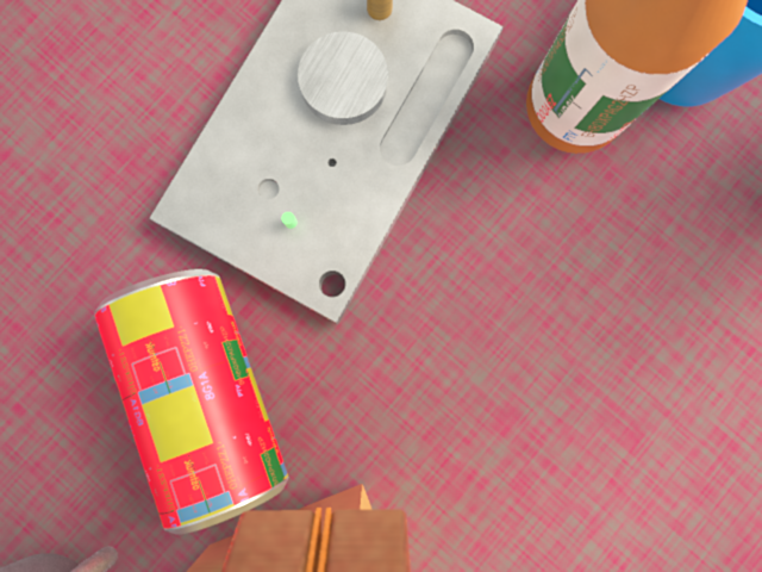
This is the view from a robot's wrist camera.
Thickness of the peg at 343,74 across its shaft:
5.1 centimetres
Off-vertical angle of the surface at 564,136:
0°
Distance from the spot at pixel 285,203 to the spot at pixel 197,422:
13.1 centimetres
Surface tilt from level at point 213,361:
42°
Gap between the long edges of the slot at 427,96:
2.1 centimetres
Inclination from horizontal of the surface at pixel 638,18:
64°
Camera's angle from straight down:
6°
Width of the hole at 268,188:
1.2 centimetres
